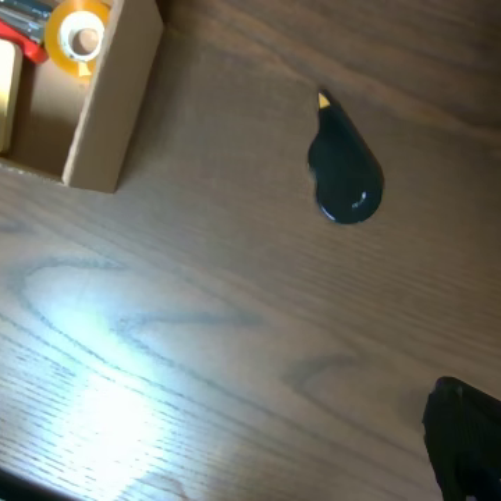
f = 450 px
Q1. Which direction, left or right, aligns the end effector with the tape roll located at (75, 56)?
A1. left

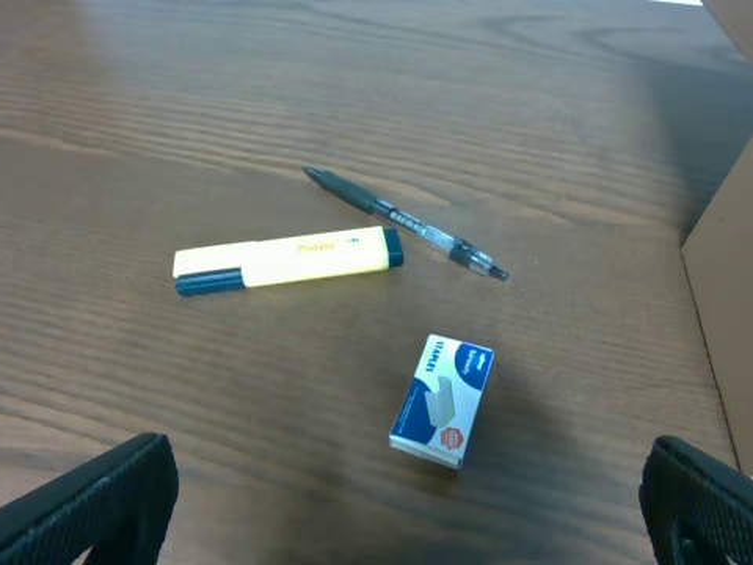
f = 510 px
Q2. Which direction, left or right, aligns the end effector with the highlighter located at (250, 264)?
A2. left

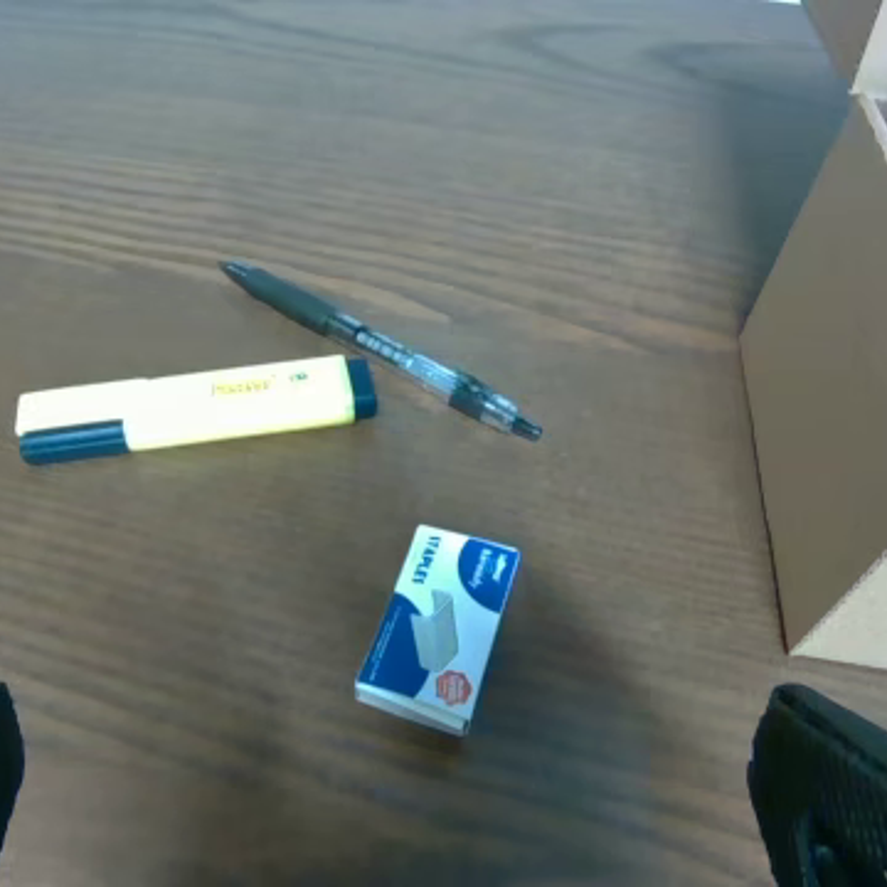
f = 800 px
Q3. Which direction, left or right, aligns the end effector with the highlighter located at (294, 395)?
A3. left

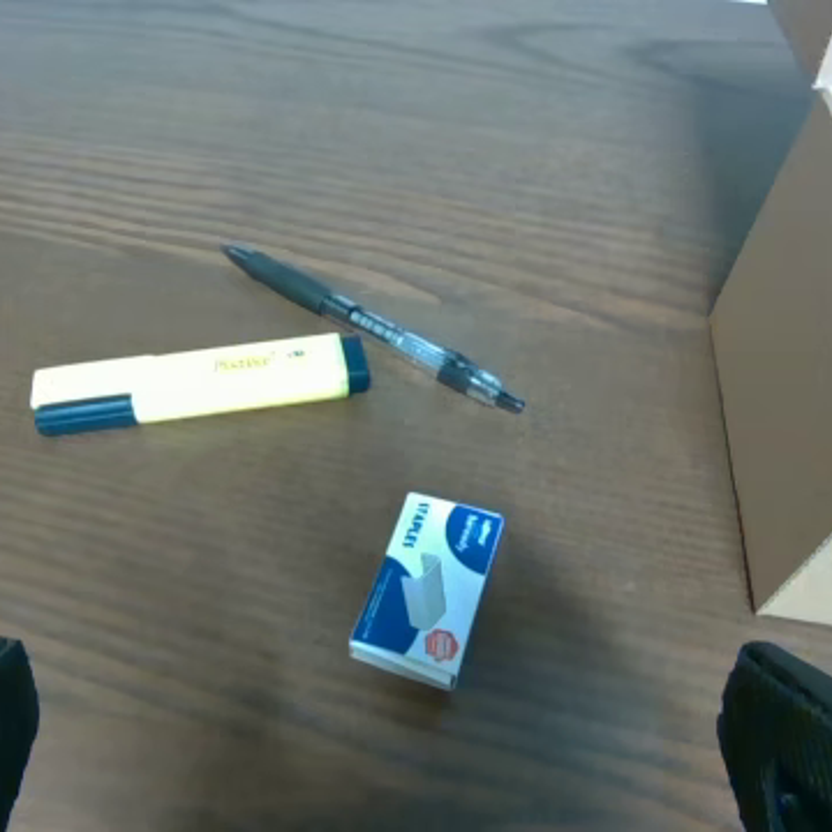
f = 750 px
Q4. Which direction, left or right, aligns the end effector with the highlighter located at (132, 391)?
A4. left

